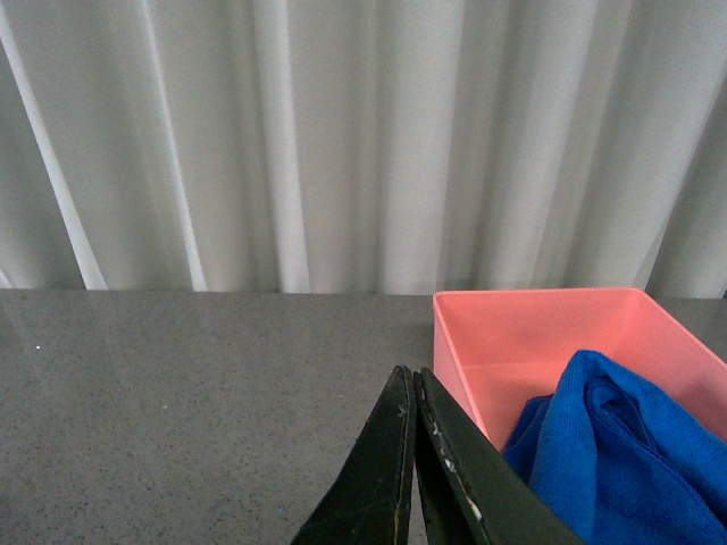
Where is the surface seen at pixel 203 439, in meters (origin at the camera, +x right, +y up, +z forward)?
(-0.158, -0.161, 0.446)

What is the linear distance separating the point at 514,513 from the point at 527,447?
0.37 m

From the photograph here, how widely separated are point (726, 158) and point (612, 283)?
21.6 cm

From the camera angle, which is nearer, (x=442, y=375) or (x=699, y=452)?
(x=699, y=452)

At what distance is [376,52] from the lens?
1.814ft

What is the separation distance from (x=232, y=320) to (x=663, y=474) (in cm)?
50.6

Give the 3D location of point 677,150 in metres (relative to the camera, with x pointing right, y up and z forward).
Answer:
(0.393, 0.160, 0.560)

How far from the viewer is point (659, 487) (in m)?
0.33

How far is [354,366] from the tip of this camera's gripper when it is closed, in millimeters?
449

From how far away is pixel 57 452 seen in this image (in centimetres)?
43.3

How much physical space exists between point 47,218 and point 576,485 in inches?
29.83

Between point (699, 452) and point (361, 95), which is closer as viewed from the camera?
point (699, 452)

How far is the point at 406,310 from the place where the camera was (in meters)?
0.65

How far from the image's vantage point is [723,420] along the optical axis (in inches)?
15.39

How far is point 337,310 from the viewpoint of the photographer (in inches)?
25.45

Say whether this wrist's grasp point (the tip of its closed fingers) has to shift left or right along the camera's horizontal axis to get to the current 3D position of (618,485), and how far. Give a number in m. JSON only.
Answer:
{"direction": "right", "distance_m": 0.195}

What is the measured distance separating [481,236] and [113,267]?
560 mm

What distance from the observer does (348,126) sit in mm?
592

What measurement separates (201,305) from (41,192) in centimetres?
28.6

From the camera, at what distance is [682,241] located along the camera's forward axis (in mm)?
671

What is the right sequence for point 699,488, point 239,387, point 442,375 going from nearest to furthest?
1. point 699,488
2. point 442,375
3. point 239,387

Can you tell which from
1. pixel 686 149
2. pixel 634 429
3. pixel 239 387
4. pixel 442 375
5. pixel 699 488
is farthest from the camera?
pixel 686 149

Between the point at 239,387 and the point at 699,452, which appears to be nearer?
the point at 699,452

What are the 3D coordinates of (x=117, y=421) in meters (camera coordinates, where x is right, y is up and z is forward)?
(-0.256, -0.150, 0.467)

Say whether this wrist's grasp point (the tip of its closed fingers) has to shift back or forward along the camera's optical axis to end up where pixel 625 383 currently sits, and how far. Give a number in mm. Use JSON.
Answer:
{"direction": "forward", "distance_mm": 270}

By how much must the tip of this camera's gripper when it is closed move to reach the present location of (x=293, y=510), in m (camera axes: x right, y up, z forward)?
(-0.067, -0.175, 0.281)

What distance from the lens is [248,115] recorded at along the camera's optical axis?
1.972 ft
